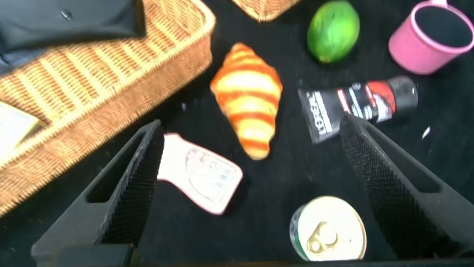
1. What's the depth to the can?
In this image, the depth of the can is roughly 22.5 centimeters.
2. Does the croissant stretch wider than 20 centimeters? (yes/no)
no
